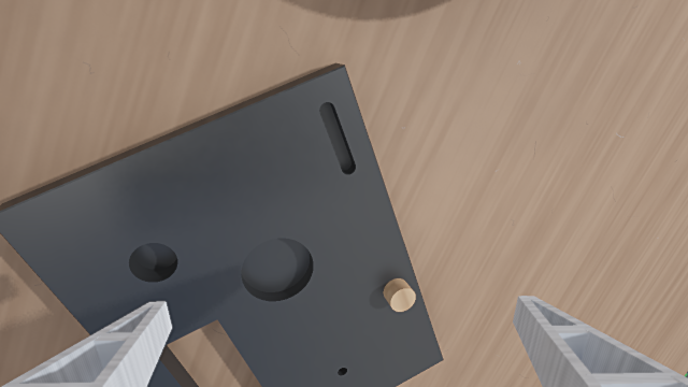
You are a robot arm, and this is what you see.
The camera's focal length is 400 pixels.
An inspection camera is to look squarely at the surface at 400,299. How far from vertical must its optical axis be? 0 deg
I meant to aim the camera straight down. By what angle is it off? 27 deg
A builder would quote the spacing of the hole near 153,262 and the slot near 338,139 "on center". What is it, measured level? 8.1 centimeters
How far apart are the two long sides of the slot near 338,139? 0.6 centimeters
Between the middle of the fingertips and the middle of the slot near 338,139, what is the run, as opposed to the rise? 3.4 centimeters
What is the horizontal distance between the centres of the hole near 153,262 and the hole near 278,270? 4.6 centimeters
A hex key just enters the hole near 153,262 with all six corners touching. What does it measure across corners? 1.6 centimeters
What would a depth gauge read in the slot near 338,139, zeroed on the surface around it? 0.5 centimeters
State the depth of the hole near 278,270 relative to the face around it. 0.7 centimeters
